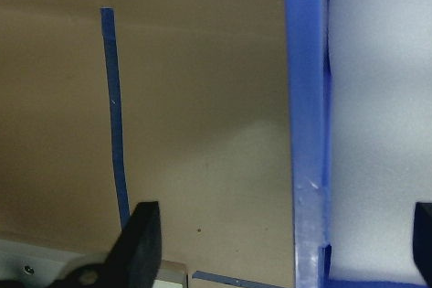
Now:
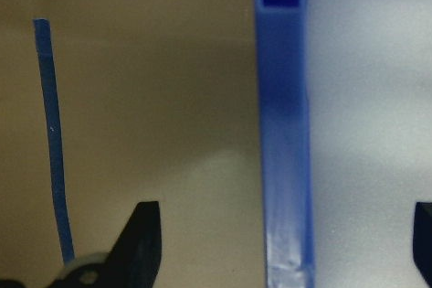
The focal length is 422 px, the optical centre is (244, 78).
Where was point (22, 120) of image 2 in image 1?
[89, 95]
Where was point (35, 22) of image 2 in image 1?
[101, 10]
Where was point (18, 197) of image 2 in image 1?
[84, 162]
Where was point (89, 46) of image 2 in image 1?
[146, 31]
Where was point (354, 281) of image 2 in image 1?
[373, 237]
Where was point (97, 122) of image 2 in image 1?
[152, 96]
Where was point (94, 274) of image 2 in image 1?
on the gripper
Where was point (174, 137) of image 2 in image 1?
[217, 109]
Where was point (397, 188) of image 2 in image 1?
[410, 153]
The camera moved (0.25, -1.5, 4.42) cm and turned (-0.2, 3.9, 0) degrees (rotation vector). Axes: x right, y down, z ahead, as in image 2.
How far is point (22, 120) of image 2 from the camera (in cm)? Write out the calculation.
In image 1: (89, 95)
Lens distortion: small
With the camera's turn undone = (89, 95) rotated by (0.2, -3.9, 0) degrees = (56, 94)
Disparity in x = 56 - 22 = 34 px
Pixels from centre = 56 - 244 = -188 px
Depth = (focal length * move right - pixels from centre * move ahead) / disparity = (422 * 0.25 - (-188) * 4.42) / 34 = (105.5 - (-830.96)) / 34 = 936.46 / 34 = 27.5 cm
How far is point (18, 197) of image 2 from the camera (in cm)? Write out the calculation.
In image 1: (84, 162)
Lens distortion: small
With the camera's turn undone = (84, 162) rotated by (0.2, -3.9, 0) degrees = (50, 163)
Disparity in y = 163 - 197 = -34 px
Pixels from centre = 163 - 78 = 85 px
Depth = (focal length * move down - pixels from centre * move ahead) / disparity = (422 * (-1.5) - 85 * 4.42) / (-34) = (-633 - 375.7) / (-34) = -1008.7 / (-34) = 29.7 cm
